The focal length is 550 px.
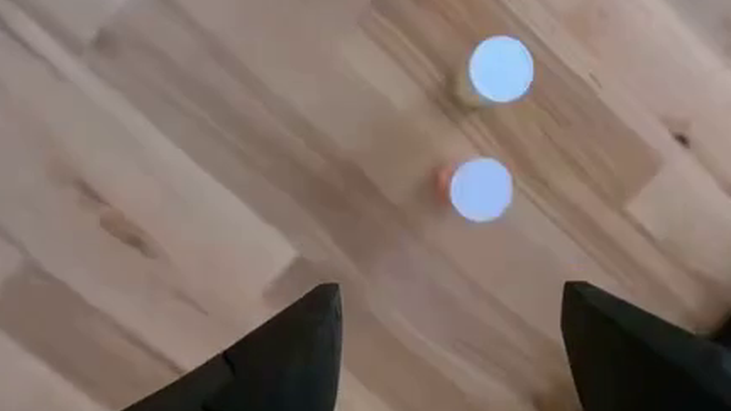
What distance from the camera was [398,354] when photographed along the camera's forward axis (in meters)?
0.288

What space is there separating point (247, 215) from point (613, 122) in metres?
0.192

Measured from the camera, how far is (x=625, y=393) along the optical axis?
3.07 inches

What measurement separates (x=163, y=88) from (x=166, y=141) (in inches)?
1.01

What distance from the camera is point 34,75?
27.9cm

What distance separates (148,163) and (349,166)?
0.328 ft

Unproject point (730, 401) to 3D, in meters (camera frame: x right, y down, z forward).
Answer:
(0.040, 0.022, 0.057)

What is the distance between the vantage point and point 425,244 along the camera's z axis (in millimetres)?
281

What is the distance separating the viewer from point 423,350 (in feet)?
0.943

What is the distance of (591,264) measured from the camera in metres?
0.280

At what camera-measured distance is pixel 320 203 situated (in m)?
0.280

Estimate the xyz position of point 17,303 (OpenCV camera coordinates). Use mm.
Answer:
(-176, 50, 290)

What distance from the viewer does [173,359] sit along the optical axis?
29.1 centimetres

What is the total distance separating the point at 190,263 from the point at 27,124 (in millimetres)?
104

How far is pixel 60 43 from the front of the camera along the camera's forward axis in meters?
0.277

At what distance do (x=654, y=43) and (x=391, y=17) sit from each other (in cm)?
13.3

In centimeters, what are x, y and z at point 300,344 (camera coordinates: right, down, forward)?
(-0.9, 2.0, 7.8)

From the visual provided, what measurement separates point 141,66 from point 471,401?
0.241 meters
